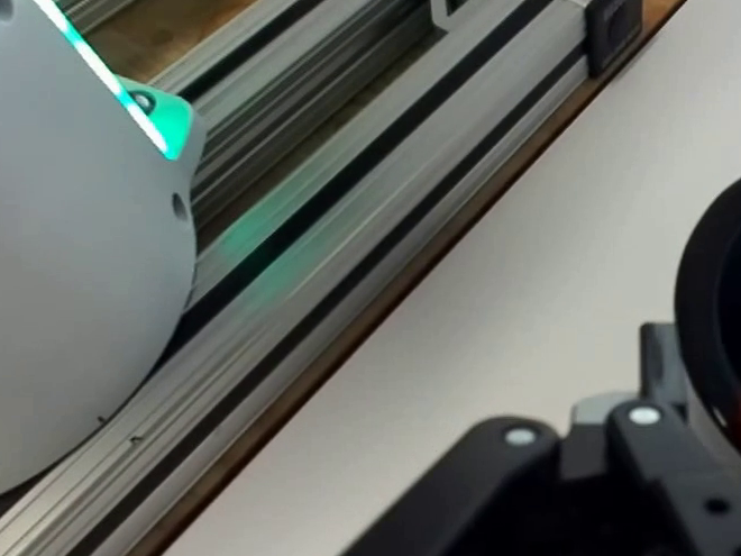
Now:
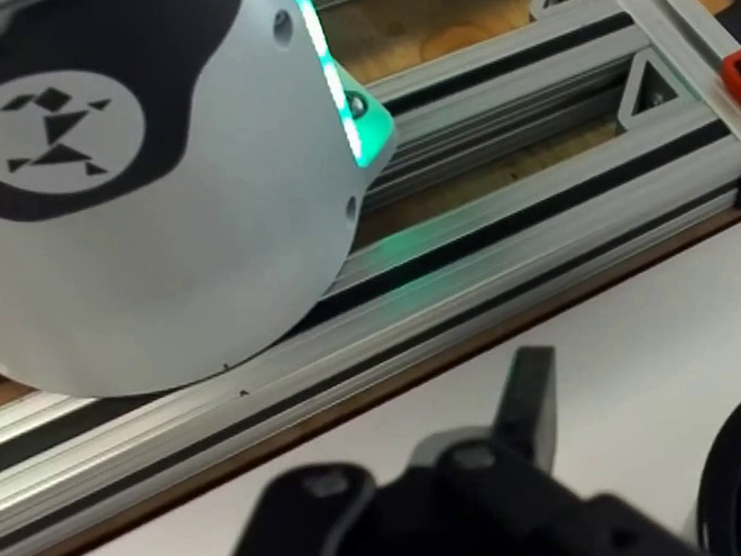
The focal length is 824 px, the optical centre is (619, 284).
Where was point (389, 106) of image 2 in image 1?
[181, 94]
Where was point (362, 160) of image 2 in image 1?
[169, 152]
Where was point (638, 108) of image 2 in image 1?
[450, 8]
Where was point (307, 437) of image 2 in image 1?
[231, 474]
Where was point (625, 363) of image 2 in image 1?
[542, 266]
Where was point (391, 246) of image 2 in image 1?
[240, 232]
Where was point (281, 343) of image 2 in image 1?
[156, 373]
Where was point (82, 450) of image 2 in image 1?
out of view
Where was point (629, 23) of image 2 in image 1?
out of view
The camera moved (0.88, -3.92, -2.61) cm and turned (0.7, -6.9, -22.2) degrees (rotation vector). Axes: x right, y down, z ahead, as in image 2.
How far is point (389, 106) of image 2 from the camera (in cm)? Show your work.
In image 1: (181, 94)
Lens distortion: small
Without the rotation = (181, 94) rotated by (-0.7, 6.9, 22.2) degrees = (395, -12)
Parallax in y = -12 - 106 = -118 px
Pixels from centre = -12 - 284 = -296 px
Depth = (focal length × move down - pixels from centre × move ahead) / parallax = (824 × (-3.92) - (-296) × (-2.61)) / (-118) = (-3230.08 - 772.56) / (-118) = -4002.64 / (-118) = 33.9 cm
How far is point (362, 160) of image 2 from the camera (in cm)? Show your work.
In image 1: (169, 152)
Lens distortion: small
Without the rotation = (169, 152) rotated by (-0.7, 6.9, 22.2) degrees = (364, 35)
Parallax in y = 35 - 160 = -125 px
Pixels from centre = 35 - 284 = -249 px
Depth = (focal length × move down - pixels from centre × move ahead) / parallax = (824 × (-3.92) - (-249) × (-2.61)) / (-125) = (-3230.08 - 649.89) / (-125) = -3879.97 / (-125) = 31.0 cm
